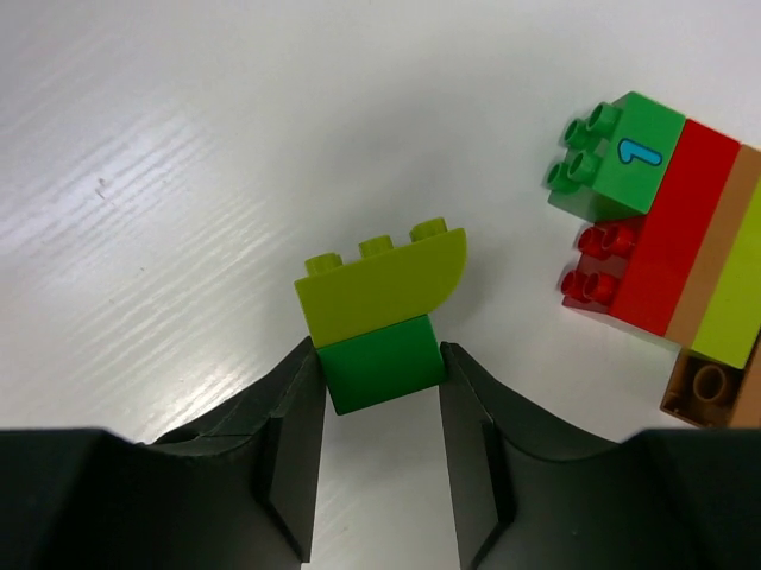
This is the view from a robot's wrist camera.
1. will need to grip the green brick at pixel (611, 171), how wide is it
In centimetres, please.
3.5 centimeters.
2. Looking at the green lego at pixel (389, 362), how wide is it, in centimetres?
1.8 centimeters.
